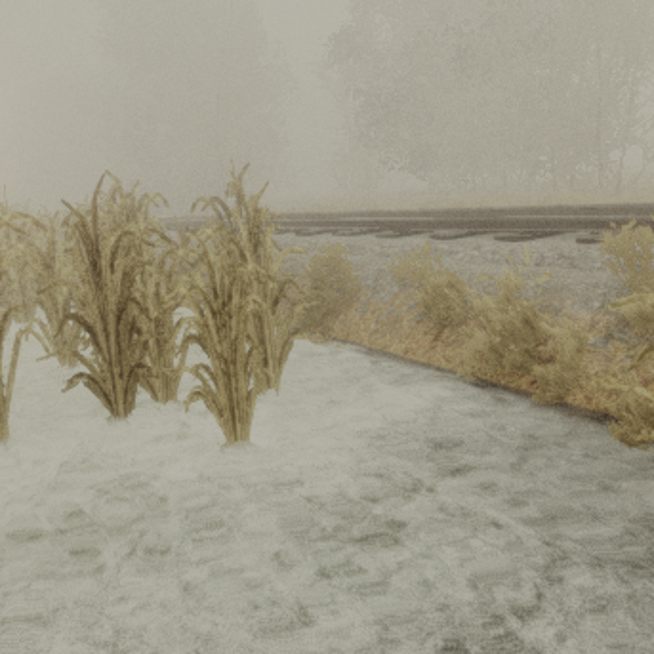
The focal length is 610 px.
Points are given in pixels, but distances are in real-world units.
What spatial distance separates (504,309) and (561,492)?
6.13 feet

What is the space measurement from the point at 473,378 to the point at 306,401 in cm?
128

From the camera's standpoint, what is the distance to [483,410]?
431 cm

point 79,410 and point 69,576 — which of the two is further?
point 79,410

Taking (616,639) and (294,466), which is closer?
(616,639)

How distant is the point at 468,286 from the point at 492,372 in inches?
47.2

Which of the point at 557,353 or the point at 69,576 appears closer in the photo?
the point at 69,576

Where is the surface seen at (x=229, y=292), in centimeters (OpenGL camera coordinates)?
(-60, 22, -369)

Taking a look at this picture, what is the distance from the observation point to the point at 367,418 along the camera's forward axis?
4.38 m

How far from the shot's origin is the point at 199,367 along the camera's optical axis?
3653 mm

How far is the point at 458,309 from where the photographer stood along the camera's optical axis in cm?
528

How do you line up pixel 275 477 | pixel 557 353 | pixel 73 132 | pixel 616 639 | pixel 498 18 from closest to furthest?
pixel 616 639 < pixel 275 477 < pixel 557 353 < pixel 498 18 < pixel 73 132

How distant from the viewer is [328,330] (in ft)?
20.9

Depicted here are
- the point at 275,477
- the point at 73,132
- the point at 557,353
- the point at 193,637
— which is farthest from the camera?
the point at 73,132

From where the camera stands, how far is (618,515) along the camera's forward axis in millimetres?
2997

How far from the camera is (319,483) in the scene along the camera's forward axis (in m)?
3.61

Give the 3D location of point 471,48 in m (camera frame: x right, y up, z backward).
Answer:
(4.60, 8.97, -19.02)

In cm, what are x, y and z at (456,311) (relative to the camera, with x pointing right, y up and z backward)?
(109, 16, -530)

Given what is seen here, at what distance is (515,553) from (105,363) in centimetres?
297

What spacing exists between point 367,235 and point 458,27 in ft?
47.0
